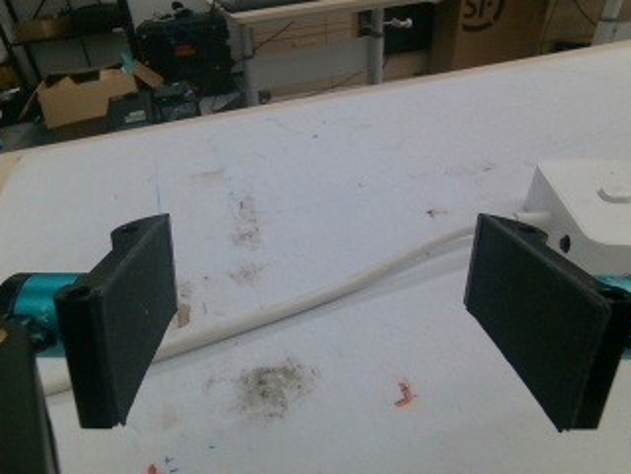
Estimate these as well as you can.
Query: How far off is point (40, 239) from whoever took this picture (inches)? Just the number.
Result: 11.1
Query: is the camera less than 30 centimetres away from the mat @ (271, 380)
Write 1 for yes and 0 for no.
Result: 1
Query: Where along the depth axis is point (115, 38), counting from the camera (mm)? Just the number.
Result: 2714
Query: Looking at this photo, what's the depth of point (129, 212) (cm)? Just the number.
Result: 30.5
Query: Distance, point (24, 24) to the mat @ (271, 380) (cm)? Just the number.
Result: 315.7
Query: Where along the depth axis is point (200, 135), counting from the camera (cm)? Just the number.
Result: 41.6
